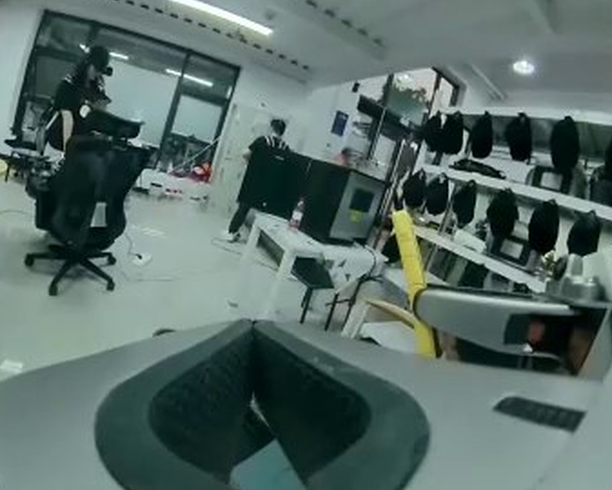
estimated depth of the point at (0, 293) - 1.00 metres
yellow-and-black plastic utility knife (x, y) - not in view
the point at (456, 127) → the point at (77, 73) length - 2.56 metres
